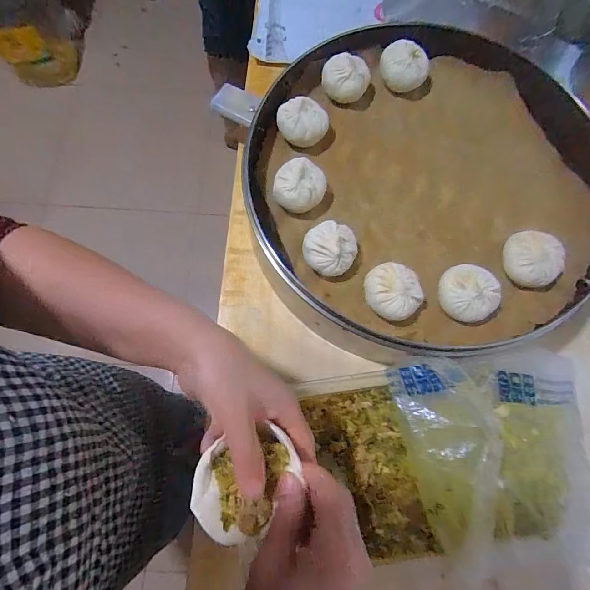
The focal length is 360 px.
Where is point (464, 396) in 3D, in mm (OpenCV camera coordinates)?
(149, 90, 317)

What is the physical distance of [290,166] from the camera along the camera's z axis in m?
0.415

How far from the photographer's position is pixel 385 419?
34.7 cm

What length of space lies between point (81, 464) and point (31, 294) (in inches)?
4.92

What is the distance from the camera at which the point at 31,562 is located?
193mm

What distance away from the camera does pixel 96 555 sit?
24.6 cm

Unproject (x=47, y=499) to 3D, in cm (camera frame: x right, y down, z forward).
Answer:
(-14.5, 11.9, 21.1)

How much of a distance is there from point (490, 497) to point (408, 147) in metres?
0.402

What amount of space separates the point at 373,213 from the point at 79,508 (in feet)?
1.294

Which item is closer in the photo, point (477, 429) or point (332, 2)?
point (477, 429)

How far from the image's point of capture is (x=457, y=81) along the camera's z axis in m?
0.492

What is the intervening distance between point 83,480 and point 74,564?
0.046m

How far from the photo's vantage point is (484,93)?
48.3cm

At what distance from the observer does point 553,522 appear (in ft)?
1.031

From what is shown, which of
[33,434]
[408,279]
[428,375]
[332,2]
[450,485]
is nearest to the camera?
[33,434]

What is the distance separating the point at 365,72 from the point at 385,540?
513 millimetres

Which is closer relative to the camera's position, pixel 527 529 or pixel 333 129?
pixel 527 529

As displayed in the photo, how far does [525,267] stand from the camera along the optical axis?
39.4 cm

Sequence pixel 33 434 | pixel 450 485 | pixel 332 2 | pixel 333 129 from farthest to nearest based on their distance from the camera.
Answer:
1. pixel 332 2
2. pixel 333 129
3. pixel 450 485
4. pixel 33 434

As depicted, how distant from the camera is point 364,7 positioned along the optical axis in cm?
59.4

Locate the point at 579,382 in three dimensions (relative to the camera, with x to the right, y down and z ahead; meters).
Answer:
(0.350, 0.108, 0.443)

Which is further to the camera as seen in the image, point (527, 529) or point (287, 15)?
point (287, 15)

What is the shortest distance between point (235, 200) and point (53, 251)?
0.277 m
